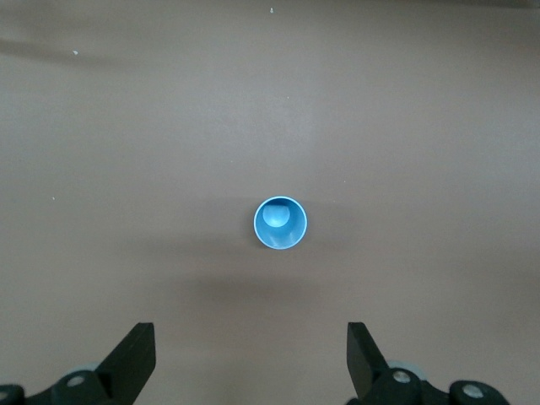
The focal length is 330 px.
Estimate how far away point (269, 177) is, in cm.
56.9
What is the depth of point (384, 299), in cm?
61.0
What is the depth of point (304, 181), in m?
0.57
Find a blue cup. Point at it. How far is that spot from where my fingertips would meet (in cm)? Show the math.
Where the fingertips would meet: at (252, 329), depth ≈ 16.4 cm
Blue cup: at (280, 221), depth ≈ 57.5 cm
Ahead = object depth - fingertip depth = 57.5 - 16.4 = 41.1 cm
Right of the fingertips ≈ 2.4 cm
Down from the fingertips ≈ -3.5 cm
Distance = sqrt(ahead^2 + right^2 + down^2) = sqrt(41.1^2 + 2.4^2 + (-3.5)^2) = 41.3 cm
